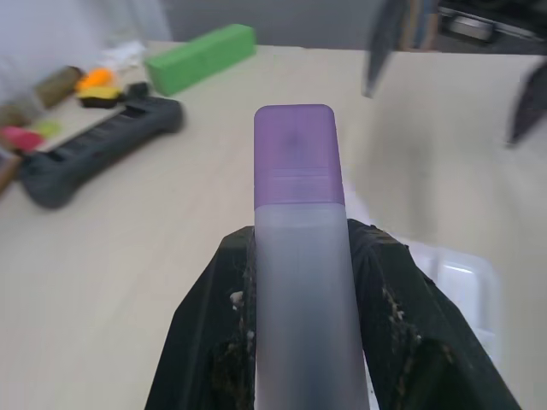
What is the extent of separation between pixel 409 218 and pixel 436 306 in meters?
0.275

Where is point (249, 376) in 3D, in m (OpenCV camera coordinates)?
(-0.004, 0.030, 0.060)

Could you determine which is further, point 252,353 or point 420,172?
point 420,172

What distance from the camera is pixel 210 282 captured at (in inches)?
2.69

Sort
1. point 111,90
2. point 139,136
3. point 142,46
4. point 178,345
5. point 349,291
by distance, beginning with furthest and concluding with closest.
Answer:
1. point 142,46
2. point 111,90
3. point 139,136
4. point 349,291
5. point 178,345

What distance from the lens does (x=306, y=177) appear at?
0.092 metres

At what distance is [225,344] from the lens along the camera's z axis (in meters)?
0.056

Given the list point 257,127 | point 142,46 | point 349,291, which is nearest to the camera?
point 349,291

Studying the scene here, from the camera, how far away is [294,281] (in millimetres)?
80

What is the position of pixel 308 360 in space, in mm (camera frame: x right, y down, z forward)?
(8, 34, 74)

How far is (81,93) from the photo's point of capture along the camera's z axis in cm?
60.1

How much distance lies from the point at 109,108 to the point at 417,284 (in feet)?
2.084

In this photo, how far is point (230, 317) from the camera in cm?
5.9

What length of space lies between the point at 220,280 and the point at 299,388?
0.030 m

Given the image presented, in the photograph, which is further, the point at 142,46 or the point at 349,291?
the point at 142,46

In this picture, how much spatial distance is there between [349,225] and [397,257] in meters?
0.024

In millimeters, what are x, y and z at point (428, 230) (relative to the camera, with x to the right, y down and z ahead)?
(141, 21, 304)

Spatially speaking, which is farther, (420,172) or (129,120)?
(129,120)

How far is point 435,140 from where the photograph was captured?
0.391 metres

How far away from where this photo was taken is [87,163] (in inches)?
15.70

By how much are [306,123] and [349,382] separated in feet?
0.226

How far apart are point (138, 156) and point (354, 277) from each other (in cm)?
42.3

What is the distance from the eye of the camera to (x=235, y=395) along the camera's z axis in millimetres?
59
